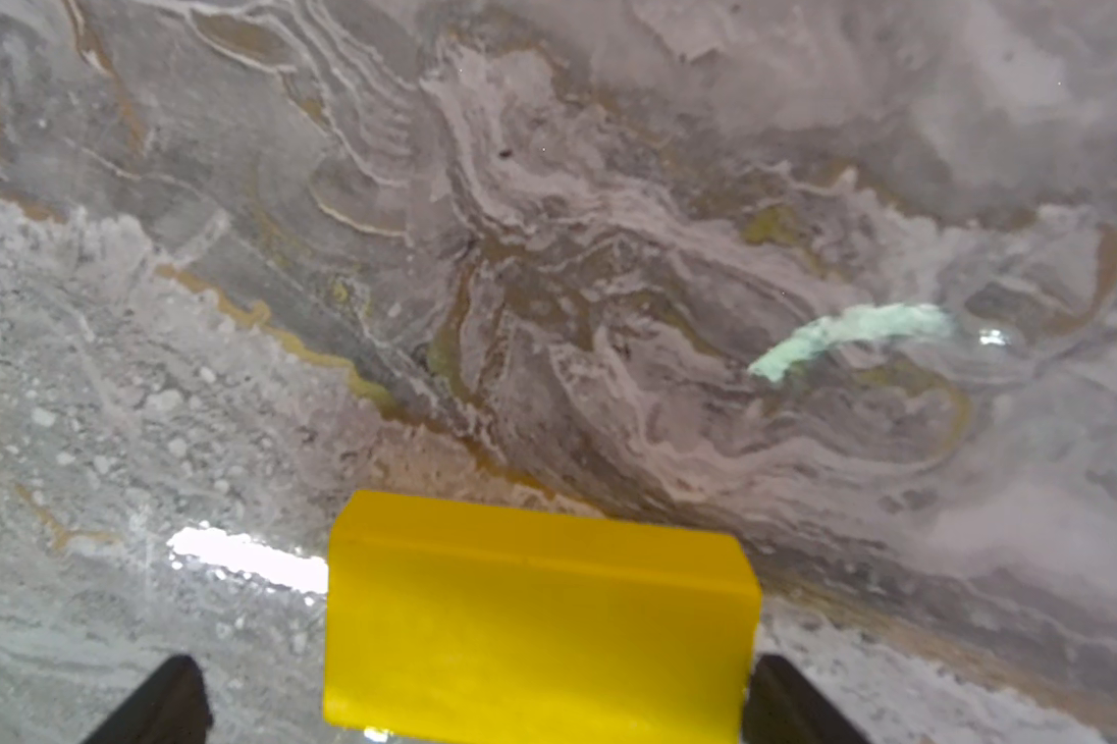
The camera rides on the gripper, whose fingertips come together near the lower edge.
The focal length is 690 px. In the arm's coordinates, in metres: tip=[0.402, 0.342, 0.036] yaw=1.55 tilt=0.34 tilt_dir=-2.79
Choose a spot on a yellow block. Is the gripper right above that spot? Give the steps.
Yellow block: pixel (523, 631)
Going straight down, the gripper lands at: (474, 681)
Offset right in the image ≈ 0.007 m
Offset up in the image ≈ 0.007 m
Image right, in the arm's axes = (cos(yaw), sin(yaw)) = (cos(1.55), sin(1.55)) = (0.021, 1.000)
Image up, in the arm's axes = (-sin(yaw), cos(yaw)) = (-1.000, 0.021)
Move = offset right × image right + offset up × image up = 0.007 × (0.021, 1.000) + 0.007 × (-1.000, 0.021) = (-0.007, 0.007) m
Goal = tip + move = (0.402, 0.342) + (-0.007, 0.007) = (0.395, 0.349) m
Distance to move = √((-0.007)² + 0.007²) = 0.010 m
Lined up (within 0.02 m)? 0.010 < 0.02, so yes
